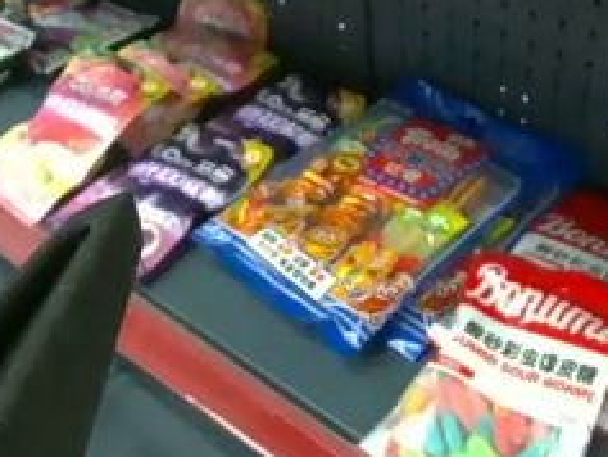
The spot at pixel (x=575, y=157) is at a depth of 62.3 centimeters.
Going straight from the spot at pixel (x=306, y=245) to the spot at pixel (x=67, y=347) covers 46.9 centimeters.
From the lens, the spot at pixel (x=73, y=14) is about 92.2 centimeters away.
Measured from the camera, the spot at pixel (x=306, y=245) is 57.2 centimeters away.
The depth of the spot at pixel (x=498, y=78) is 64.1 centimeters.
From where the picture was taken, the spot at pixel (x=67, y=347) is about 10.4 centimeters away.
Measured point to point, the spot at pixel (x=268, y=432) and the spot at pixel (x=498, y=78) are 31.9 centimeters apart.
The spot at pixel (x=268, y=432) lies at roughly 53.4 centimeters from the camera.
